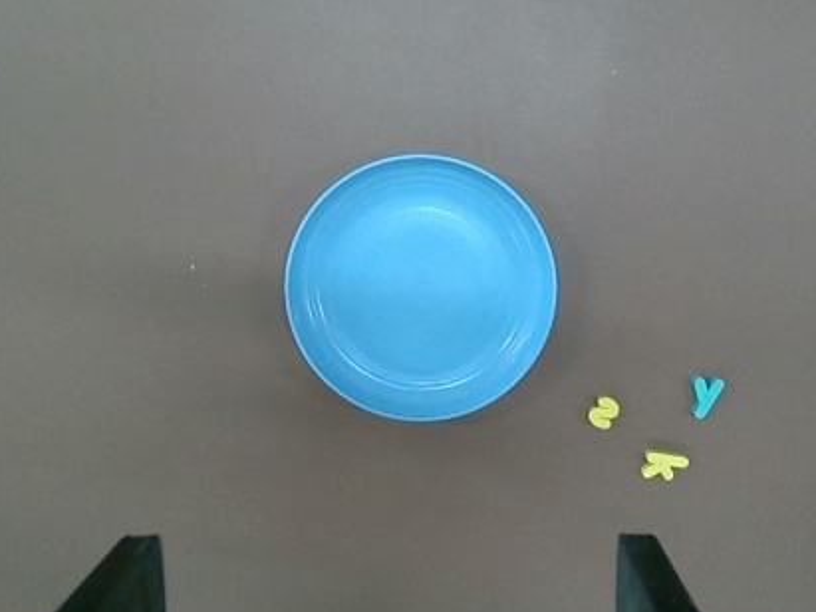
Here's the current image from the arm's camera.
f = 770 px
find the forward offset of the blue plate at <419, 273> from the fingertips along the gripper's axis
About 417mm along the axis.
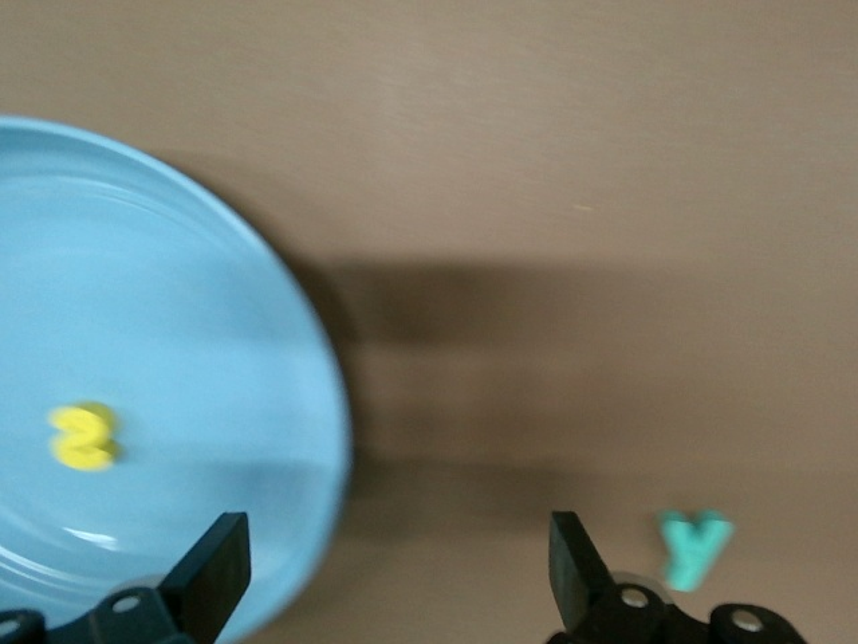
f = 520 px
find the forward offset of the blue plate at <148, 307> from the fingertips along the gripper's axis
About 24mm along the axis.
